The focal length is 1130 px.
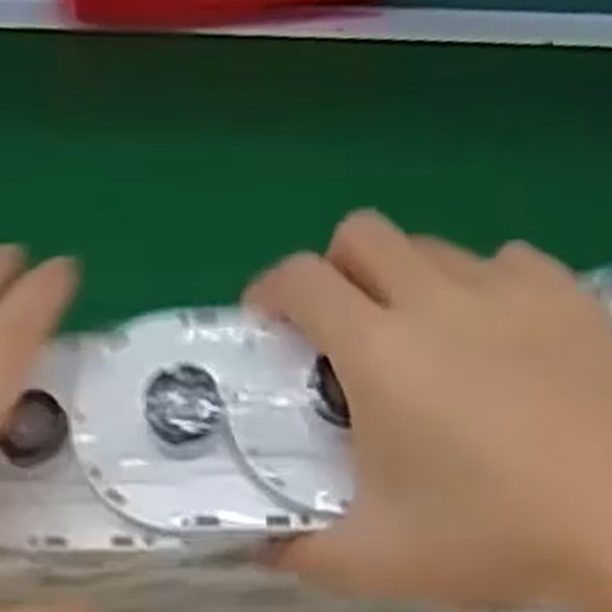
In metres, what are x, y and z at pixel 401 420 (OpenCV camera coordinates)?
(0.021, 0.026, 0.260)

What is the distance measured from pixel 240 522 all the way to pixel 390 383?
0.06 meters

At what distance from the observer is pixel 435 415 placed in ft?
0.84

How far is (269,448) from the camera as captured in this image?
0.28 m

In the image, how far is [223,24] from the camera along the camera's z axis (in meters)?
0.78

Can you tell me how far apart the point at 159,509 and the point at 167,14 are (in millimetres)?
548

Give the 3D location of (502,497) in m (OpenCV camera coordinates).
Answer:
(0.042, 0.041, 0.248)

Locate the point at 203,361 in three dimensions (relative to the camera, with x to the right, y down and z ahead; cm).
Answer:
(-2.7, 1.5, 29.4)

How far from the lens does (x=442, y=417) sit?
256 millimetres

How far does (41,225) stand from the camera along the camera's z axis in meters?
1.24

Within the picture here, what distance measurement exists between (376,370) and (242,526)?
0.06 m

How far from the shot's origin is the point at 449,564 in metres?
0.25

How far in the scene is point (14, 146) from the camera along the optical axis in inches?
45.39

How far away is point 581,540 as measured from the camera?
0.793 ft

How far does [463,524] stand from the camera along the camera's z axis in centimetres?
25.1
